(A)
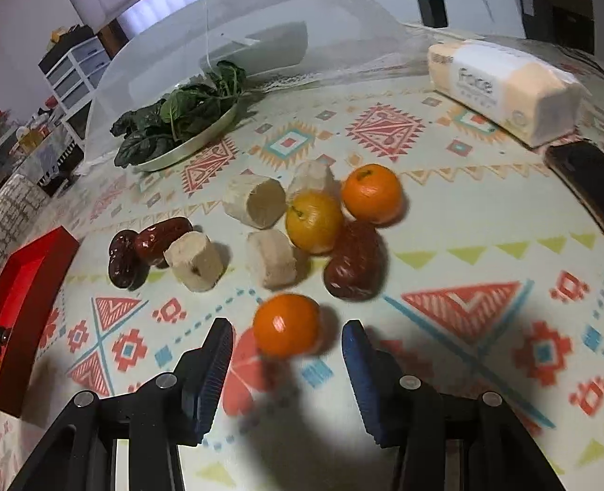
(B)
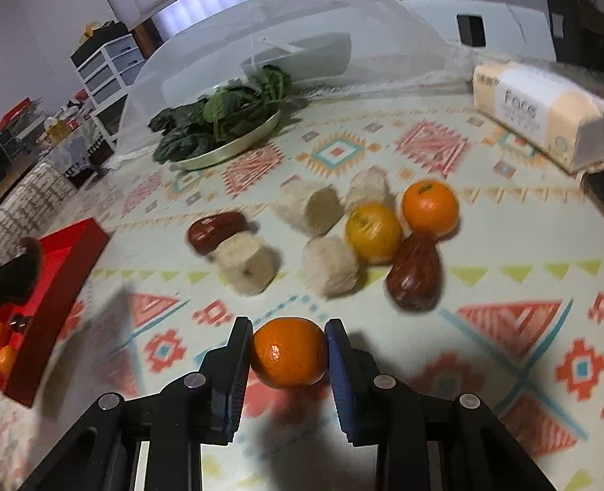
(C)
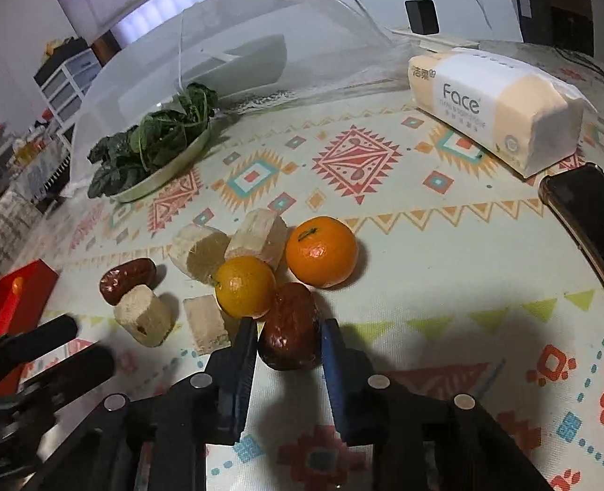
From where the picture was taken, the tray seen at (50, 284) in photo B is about 0.21 m away.
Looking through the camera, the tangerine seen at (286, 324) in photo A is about 0.11 m away.
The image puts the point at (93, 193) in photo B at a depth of 0.46 m.
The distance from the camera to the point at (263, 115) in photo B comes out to 0.30 m.
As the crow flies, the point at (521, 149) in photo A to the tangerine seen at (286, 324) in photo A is 0.22 m.
